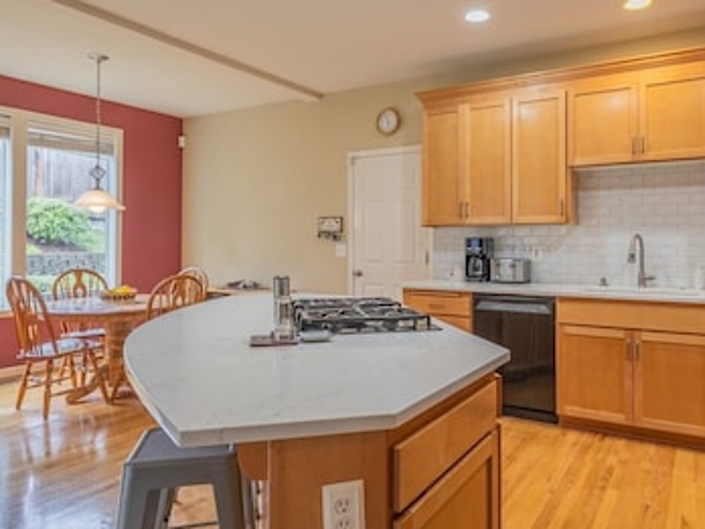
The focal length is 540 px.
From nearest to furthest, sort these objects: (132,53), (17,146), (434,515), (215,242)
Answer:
(434,515) < (132,53) < (17,146) < (215,242)

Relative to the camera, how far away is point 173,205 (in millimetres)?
6516

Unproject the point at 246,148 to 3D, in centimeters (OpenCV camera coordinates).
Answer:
(-114, -129, 603)

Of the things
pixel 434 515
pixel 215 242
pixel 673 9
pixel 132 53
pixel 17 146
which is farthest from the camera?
pixel 215 242

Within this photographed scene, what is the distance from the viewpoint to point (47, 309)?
4.04m

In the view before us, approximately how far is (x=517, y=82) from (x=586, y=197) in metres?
0.99

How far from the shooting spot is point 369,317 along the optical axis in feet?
6.42

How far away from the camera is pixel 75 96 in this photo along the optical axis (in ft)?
18.1

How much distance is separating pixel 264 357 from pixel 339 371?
286mm

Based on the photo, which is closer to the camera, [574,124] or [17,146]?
[574,124]

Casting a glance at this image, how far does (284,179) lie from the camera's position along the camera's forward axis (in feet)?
18.8

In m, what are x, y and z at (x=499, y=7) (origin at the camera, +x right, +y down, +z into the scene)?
(0.93, -1.62, 3.25)

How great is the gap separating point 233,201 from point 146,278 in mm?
1294

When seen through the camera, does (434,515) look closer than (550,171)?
Yes

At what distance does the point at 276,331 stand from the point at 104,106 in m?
4.94

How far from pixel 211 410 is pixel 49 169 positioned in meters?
5.19

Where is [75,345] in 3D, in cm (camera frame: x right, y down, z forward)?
(-201, 58, 422)

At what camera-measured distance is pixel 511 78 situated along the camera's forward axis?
3.84 meters

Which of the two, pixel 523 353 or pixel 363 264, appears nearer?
pixel 523 353

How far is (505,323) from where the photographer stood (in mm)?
3658

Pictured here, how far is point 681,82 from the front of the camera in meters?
3.19

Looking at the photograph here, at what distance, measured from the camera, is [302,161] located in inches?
219

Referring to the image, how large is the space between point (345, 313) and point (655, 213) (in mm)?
2680
